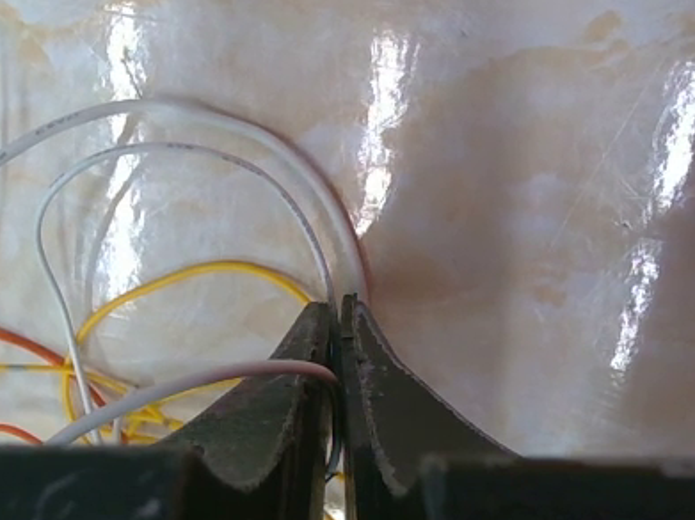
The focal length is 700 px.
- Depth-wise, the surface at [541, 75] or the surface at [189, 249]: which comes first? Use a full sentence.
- Comparing how far the surface at [541, 75] and the surface at [189, 249] are from the camera, the nearer is the surface at [541, 75].
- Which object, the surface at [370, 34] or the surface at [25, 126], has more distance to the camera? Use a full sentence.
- Comparing the surface at [370, 34] with the surface at [25, 126], the object at greater depth is the surface at [25, 126].
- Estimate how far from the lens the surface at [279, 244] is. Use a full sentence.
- The estimated depth of the surface at [279, 244] from the camera is 15.6 centimeters.
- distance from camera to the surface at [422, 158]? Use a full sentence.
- In this image, the depth of the surface at [422, 158] is roughly 14.3 centimeters.
